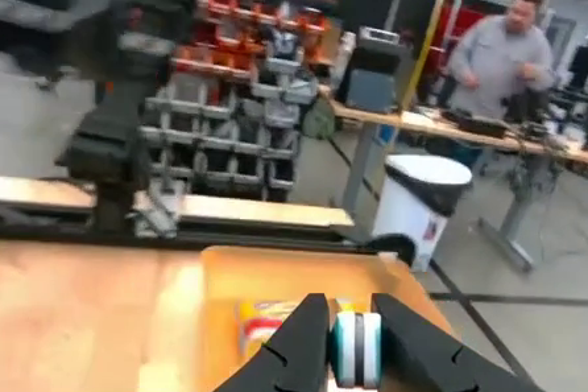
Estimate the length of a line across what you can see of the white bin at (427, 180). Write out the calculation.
Physical span: about 36.3 cm
Opposite edges: (383, 190), (446, 222)
Span in the image = sqrt((446 - 383)^2 + (222 - 190)^2) = 71 px
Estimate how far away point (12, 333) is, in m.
0.41
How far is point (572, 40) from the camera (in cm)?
450.3
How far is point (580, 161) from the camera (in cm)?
231.2
